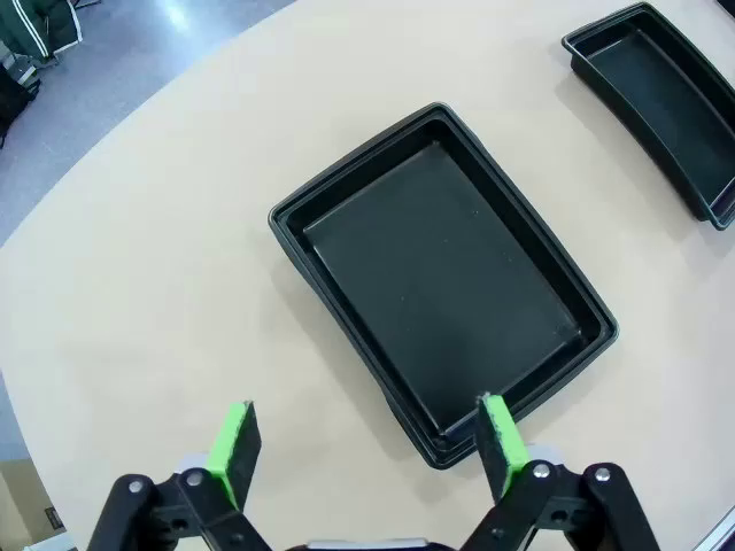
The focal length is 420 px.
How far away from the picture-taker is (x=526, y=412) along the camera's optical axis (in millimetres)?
215

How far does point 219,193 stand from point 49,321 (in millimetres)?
206

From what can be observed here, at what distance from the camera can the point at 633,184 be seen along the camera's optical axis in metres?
0.260

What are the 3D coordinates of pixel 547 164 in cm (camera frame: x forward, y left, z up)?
(27.0, -12.8, 8.3)

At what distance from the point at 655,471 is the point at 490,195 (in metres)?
0.231

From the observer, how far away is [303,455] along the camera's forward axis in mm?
254

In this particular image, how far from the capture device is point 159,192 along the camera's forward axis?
30.3 cm

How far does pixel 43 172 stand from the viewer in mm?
1416

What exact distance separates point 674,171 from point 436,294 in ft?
0.672

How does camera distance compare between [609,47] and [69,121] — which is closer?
[609,47]

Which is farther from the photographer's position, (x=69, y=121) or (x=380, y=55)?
(x=69, y=121)

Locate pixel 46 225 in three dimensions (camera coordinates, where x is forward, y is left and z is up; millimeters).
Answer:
(317, 316, 54)

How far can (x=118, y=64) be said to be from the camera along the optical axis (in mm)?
1471

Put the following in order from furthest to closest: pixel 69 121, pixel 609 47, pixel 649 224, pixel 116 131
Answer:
pixel 69 121 → pixel 116 131 → pixel 609 47 → pixel 649 224

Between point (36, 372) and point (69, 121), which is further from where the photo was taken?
point (69, 121)

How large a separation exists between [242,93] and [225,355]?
212 mm

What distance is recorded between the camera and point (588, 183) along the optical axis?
0.865 feet

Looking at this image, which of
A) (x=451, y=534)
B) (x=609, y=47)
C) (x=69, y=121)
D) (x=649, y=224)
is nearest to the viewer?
(x=451, y=534)

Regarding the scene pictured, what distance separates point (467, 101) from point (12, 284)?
1.522 feet

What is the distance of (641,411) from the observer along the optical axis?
231 millimetres

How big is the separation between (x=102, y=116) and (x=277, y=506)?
1.806 meters

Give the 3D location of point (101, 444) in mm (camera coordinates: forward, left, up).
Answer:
(271, 219, -135)

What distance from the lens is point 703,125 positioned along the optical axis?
258 millimetres
